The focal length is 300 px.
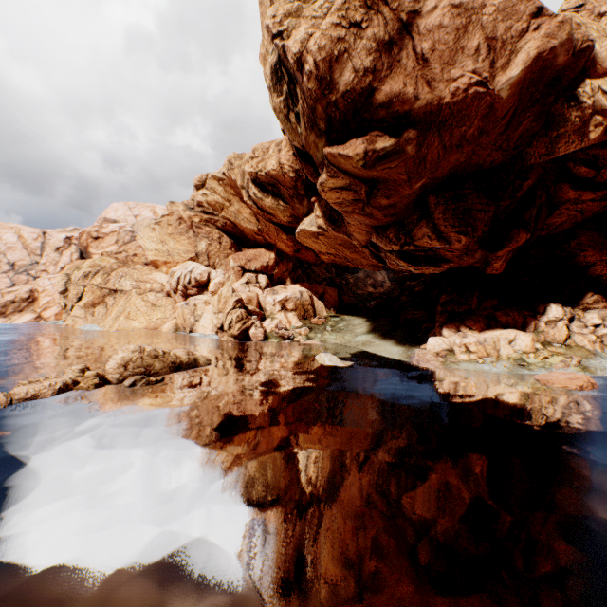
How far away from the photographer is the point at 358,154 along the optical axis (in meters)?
23.8

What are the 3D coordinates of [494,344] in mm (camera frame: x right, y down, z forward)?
(20150, 4350, 32000)

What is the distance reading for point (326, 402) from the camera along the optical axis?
2006cm

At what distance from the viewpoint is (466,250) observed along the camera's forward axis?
32.1 meters

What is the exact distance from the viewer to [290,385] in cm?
2370

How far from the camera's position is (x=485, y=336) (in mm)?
32500

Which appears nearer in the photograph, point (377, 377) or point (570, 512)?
point (570, 512)

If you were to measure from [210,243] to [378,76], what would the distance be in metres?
50.0

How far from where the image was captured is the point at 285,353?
1459 inches

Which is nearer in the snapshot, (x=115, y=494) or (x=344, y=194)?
(x=115, y=494)

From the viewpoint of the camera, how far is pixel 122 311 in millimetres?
59344

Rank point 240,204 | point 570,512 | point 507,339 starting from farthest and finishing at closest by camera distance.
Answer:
point 240,204 > point 507,339 > point 570,512

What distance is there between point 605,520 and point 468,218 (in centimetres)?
2557

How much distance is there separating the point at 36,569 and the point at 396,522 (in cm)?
985

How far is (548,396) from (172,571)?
25.5 meters

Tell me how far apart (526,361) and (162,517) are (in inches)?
1350

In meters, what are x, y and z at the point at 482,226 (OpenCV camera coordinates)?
(17.34, -7.50, 29.44)

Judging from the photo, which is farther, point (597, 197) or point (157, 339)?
point (157, 339)

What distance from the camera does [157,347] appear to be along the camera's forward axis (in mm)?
39188

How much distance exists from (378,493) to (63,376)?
26249 millimetres

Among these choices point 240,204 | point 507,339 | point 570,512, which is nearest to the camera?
point 570,512

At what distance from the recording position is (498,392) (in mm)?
23016

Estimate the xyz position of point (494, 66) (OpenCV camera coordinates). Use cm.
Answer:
(1256, -1556, 1995)
